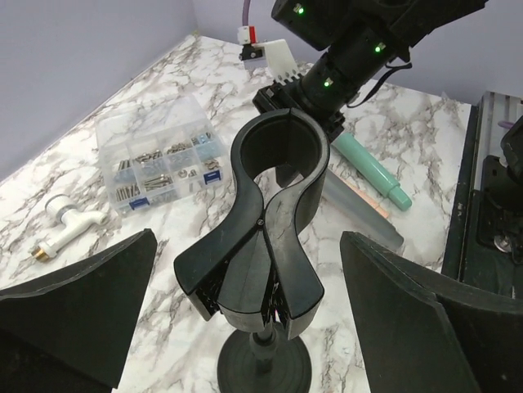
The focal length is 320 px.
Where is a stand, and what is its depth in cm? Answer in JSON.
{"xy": [255, 372], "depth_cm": 36.3}
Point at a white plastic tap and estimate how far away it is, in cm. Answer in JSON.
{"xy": [60, 206], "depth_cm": 47.8}
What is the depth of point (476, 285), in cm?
43.6
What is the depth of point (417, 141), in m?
0.608
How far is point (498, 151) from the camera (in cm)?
58.9
